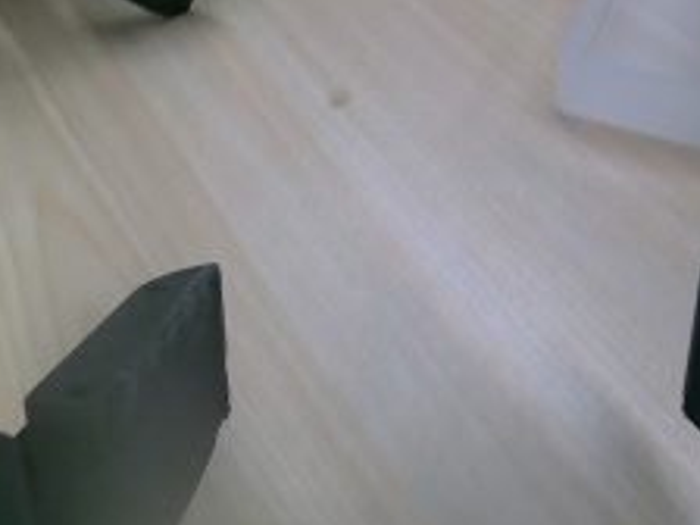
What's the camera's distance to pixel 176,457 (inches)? approximately 3.3 in
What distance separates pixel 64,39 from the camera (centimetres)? approximately 21.7 cm
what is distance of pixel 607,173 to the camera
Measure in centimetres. approximately 15.4 cm
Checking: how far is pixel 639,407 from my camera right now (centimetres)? approximately 12.6 cm
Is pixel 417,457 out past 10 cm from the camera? yes
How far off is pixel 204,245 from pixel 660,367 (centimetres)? approximately 10.6 cm
